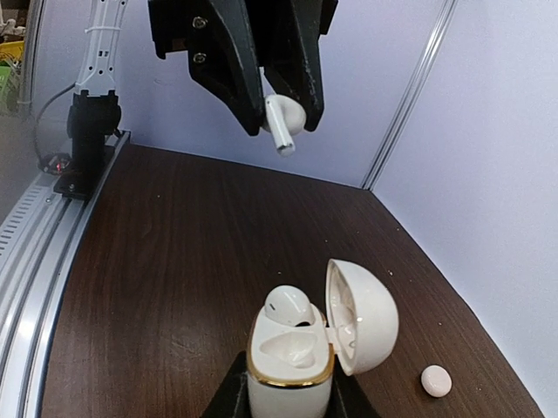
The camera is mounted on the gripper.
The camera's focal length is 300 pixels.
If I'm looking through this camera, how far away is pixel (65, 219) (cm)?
34.6 cm

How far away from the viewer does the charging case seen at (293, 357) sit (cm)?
6.9 cm

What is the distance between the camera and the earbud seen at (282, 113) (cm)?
9.7 cm

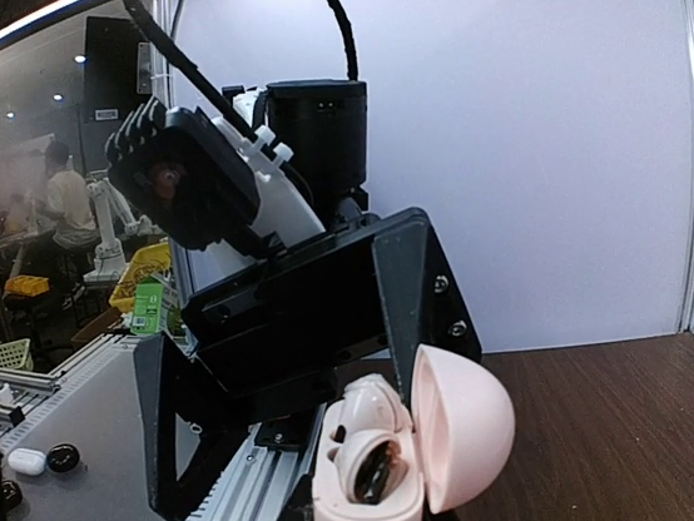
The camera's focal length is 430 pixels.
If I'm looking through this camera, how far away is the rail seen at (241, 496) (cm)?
41.1 cm

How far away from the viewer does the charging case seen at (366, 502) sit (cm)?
6.7 cm

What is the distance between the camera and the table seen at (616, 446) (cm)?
41.2 cm

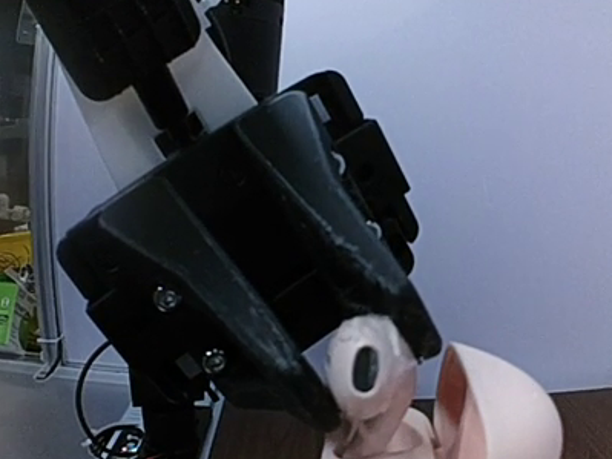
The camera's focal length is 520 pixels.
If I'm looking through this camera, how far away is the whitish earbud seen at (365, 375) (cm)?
7.4 cm

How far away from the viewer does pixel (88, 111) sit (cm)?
14.0 cm

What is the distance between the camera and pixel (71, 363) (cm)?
76.3 cm

